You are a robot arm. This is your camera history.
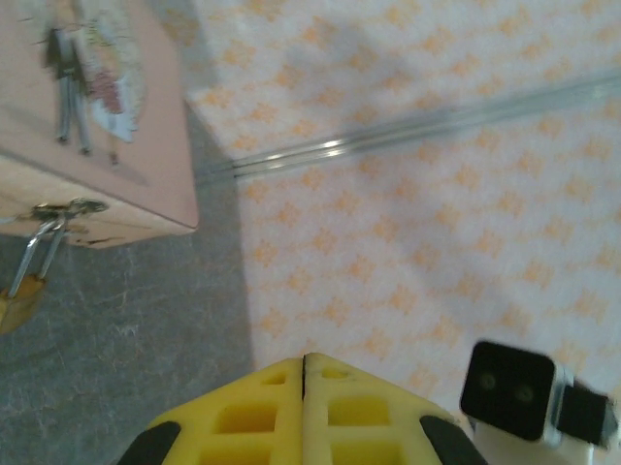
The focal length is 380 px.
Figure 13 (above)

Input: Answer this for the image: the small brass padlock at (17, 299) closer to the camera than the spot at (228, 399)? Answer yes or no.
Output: no
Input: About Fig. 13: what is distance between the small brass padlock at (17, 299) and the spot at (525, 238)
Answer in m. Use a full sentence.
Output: The segment joining the small brass padlock at (17, 299) and the spot at (525, 238) has a length of 0.755 metres.
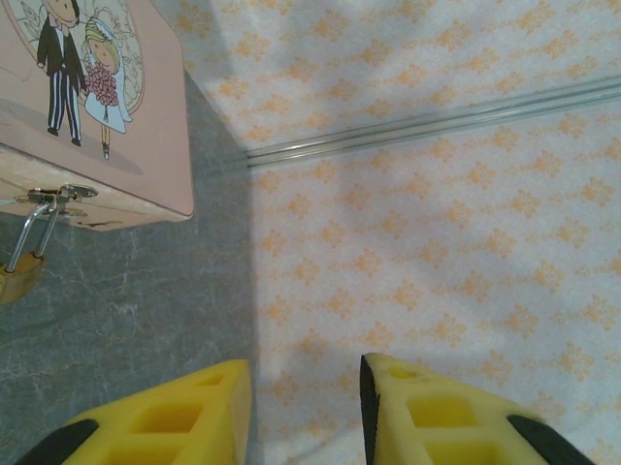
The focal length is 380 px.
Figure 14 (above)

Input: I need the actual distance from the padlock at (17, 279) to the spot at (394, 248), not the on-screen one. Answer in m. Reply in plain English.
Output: Straight-line distance, the padlock at (17, 279) to the spot at (394, 248): 0.620 metres.
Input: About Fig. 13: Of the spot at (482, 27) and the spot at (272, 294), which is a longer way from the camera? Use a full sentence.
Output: Between the spot at (482, 27) and the spot at (272, 294), the object deeper in the scene is the spot at (272, 294).
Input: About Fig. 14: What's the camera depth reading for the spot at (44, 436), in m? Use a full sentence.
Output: The depth of the spot at (44, 436) is 0.251 metres.
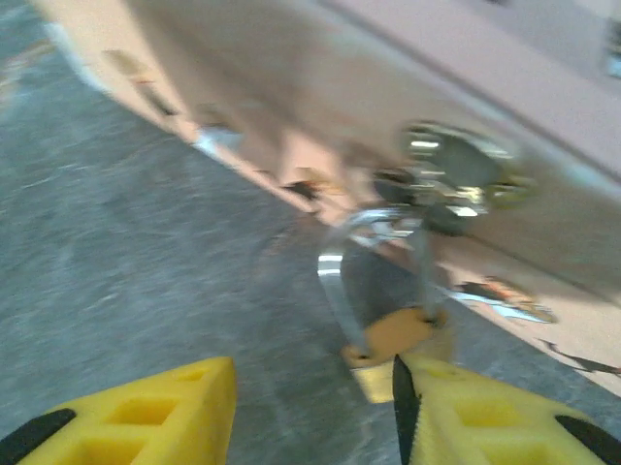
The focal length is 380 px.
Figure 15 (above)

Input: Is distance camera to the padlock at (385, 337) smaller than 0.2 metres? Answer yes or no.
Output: yes
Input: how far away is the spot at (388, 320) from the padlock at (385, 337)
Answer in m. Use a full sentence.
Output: A string stretched from the padlock at (385, 337) to the spot at (388, 320) would measure 0.006 metres.
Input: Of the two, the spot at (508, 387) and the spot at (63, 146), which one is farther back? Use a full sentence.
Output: Out of the spot at (508, 387) and the spot at (63, 146), the one further from the camera is the spot at (63, 146).
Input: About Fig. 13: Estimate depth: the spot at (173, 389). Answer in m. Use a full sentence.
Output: The depth of the spot at (173, 389) is 0.385 metres.
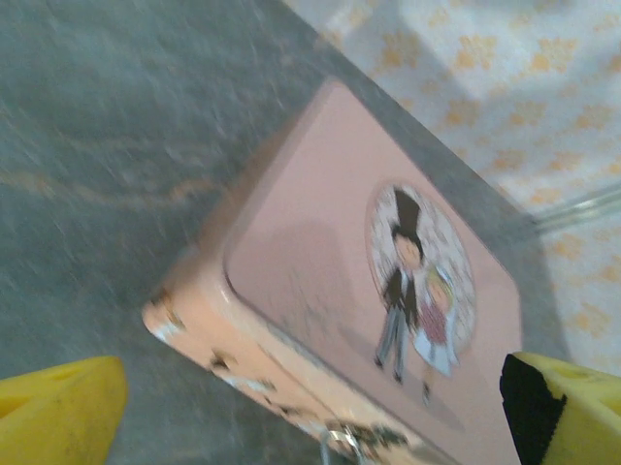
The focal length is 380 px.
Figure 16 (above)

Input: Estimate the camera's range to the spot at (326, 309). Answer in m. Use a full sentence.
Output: In this image, the depth of the spot at (326, 309) is roughly 0.172 metres.
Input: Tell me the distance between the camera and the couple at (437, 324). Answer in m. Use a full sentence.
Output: The range from the camera to the couple at (437, 324) is 0.227 metres.
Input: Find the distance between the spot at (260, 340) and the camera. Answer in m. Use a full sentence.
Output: The spot at (260, 340) sits 0.155 metres from the camera.
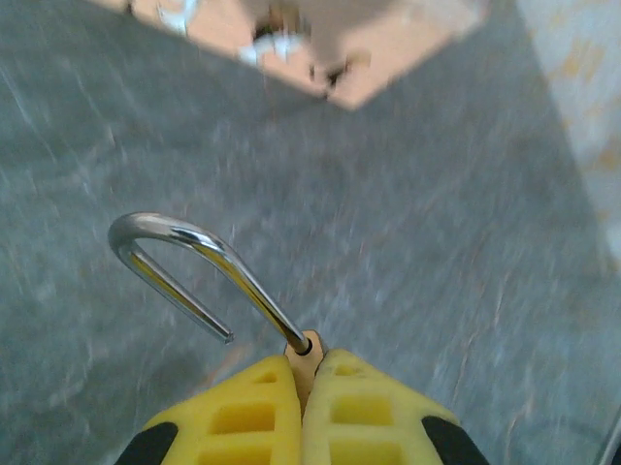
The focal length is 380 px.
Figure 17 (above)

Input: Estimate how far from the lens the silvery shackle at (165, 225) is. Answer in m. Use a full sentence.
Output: The silvery shackle at (165, 225) appears at a camera distance of 0.065 metres.
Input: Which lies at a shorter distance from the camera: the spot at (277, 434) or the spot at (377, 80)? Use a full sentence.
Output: For the spot at (277, 434) versus the spot at (377, 80), closer to the camera is the spot at (277, 434).
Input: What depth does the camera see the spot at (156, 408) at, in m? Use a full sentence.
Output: The scene depth at the spot at (156, 408) is 0.125 metres.
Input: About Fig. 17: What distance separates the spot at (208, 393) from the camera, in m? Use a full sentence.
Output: The estimated depth of the spot at (208, 393) from the camera is 0.072 metres.
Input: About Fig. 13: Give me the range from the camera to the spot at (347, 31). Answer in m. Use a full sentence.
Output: The distance from the camera to the spot at (347, 31) is 0.567 metres.
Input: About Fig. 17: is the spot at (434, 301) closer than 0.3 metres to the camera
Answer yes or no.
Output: yes
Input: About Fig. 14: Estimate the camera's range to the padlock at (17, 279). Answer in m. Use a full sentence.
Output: Looking through the camera, the padlock at (17, 279) is about 0.226 metres away.
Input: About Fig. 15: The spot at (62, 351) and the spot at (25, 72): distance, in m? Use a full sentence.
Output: The Euclidean distance from the spot at (62, 351) to the spot at (25, 72) measures 0.096 metres.
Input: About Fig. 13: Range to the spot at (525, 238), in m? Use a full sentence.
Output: The spot at (525, 238) is at a depth of 0.705 metres.
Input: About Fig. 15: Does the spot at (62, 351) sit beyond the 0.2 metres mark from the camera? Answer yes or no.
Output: no
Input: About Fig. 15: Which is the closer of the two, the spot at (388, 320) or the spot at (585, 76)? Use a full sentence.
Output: Checking the spot at (388, 320) against the spot at (585, 76), the one with less depth is the spot at (585, 76).
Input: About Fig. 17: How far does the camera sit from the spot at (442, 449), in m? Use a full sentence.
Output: The spot at (442, 449) has a depth from the camera of 0.055 metres.
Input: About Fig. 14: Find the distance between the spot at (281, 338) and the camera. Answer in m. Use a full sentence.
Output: Looking through the camera, the spot at (281, 338) is about 0.731 metres away.
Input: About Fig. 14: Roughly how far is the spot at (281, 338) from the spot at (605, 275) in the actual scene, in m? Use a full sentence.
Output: From the spot at (281, 338) to the spot at (605, 275) it is 0.581 metres.
